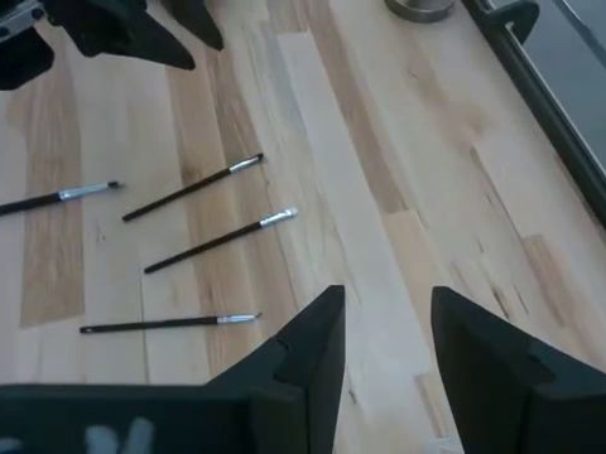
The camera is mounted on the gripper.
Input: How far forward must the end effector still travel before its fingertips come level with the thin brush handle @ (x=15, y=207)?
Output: 23.5 cm
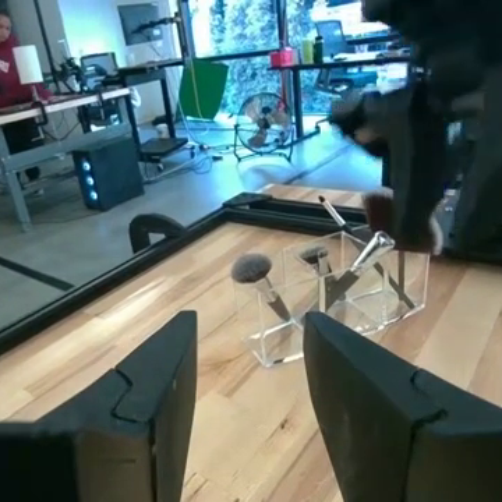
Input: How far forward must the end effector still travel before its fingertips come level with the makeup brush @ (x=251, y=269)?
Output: 25.3 cm
